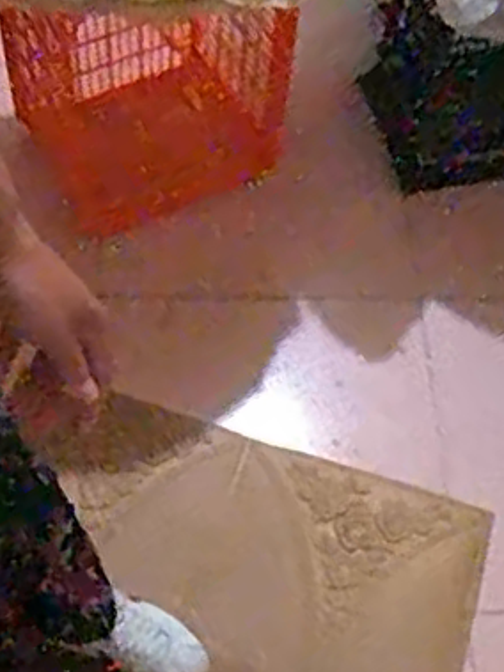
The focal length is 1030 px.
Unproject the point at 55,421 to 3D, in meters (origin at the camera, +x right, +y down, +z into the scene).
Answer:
(-0.260, 0.113, 1.343)

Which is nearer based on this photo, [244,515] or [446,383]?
[244,515]

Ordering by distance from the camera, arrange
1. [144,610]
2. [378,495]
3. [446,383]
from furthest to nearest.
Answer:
1. [446,383]
2. [378,495]
3. [144,610]

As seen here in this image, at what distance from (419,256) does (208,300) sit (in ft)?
1.06

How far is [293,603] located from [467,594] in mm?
212

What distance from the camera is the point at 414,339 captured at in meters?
1.48

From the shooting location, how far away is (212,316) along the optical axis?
147.9 centimetres

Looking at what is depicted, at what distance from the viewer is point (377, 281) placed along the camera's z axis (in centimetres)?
153.9

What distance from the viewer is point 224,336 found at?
4.807 feet

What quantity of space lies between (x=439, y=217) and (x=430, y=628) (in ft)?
2.03

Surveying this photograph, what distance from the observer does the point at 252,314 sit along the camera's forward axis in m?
1.48

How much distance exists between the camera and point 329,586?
1.27 meters

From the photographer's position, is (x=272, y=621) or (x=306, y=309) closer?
(x=272, y=621)

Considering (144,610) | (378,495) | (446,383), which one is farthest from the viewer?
(446,383)

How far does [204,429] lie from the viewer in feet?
4.50

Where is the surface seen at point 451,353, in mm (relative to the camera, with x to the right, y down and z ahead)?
(283, 27, 1472)

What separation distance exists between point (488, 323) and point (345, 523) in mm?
391

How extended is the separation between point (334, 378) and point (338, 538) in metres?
0.25

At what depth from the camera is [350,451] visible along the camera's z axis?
141.3 cm

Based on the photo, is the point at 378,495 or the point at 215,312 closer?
the point at 378,495

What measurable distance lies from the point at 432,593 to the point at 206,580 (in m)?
0.28

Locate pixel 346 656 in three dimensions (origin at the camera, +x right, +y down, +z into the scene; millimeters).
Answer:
(114, 388, 1223)

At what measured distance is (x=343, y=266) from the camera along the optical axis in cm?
154.4
